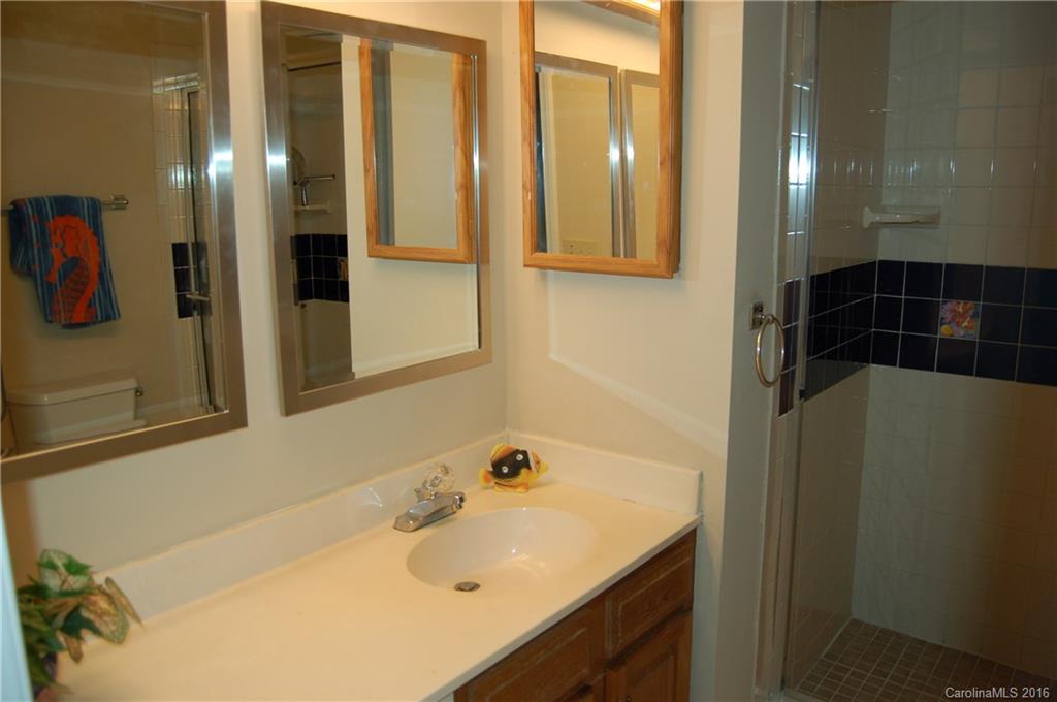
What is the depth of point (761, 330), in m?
1.779
